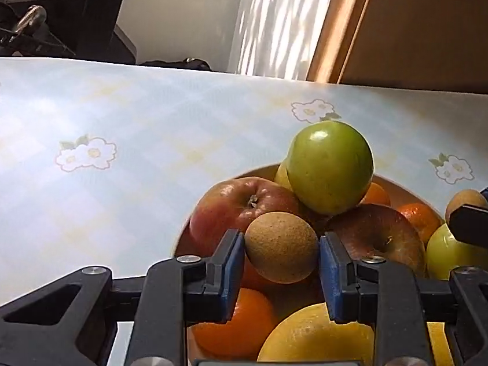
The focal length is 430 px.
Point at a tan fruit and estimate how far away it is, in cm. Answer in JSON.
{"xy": [282, 246], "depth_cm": 14.4}
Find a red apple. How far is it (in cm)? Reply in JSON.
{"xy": [369, 228], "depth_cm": 21.5}
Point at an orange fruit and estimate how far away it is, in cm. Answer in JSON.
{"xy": [240, 338], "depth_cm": 19.2}
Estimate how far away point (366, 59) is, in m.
0.464
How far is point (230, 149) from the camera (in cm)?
32.7
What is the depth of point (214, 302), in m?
0.101
